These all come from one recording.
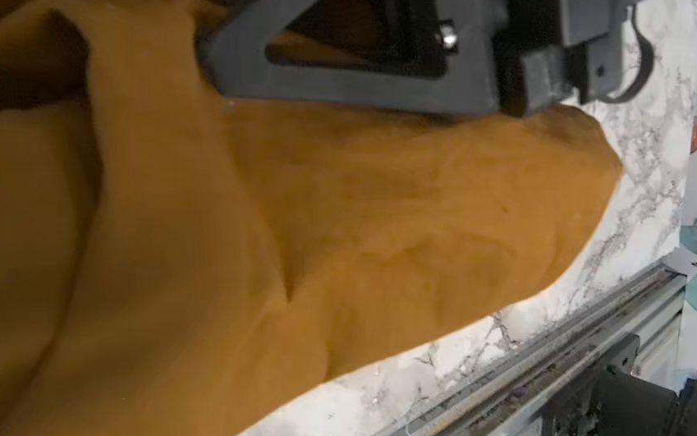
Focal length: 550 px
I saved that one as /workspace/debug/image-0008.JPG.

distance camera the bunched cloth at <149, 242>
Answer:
About 0.123 meters
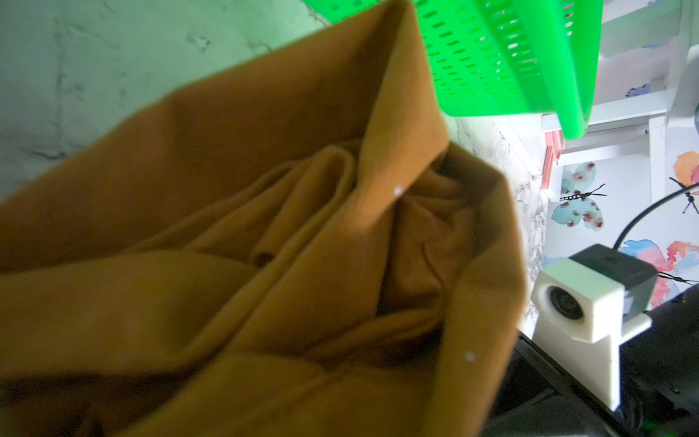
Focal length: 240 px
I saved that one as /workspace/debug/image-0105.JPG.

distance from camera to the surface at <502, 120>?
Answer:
About 0.315 meters
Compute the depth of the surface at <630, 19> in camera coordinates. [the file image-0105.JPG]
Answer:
About 0.249 meters
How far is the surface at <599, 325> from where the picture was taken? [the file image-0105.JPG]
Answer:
About 0.114 meters
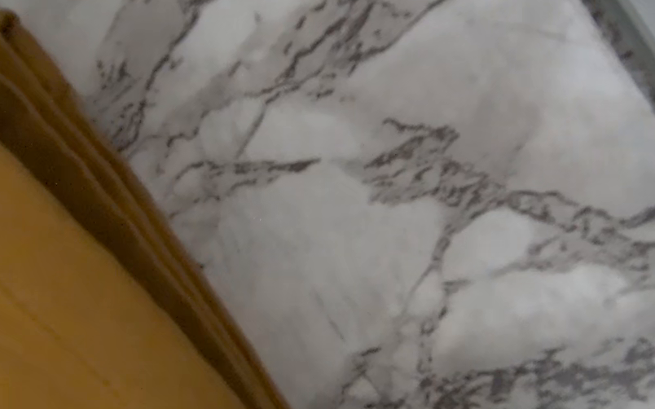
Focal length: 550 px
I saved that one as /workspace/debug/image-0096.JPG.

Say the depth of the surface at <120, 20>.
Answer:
About 0.108 meters
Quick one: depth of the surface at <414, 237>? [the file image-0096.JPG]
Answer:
About 0.102 meters
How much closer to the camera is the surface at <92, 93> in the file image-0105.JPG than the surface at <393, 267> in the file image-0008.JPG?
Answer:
0.116 meters
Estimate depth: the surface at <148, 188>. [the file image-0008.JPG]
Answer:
About 0.122 meters
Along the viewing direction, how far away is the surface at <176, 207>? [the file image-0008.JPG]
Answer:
About 0.126 meters
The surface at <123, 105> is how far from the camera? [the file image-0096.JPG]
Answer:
About 0.109 meters
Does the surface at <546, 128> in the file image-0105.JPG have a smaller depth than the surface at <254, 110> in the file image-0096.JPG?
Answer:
No
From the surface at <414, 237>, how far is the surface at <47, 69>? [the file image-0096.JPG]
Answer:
About 0.078 meters
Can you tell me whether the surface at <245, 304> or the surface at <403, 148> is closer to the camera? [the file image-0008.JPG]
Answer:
The surface at <245, 304>
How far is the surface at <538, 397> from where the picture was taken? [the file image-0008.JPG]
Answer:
About 0.402 meters
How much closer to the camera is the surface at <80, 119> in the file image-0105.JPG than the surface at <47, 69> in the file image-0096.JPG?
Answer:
0.032 meters
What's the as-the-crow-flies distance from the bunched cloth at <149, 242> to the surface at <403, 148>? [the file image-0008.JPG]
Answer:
About 0.074 meters
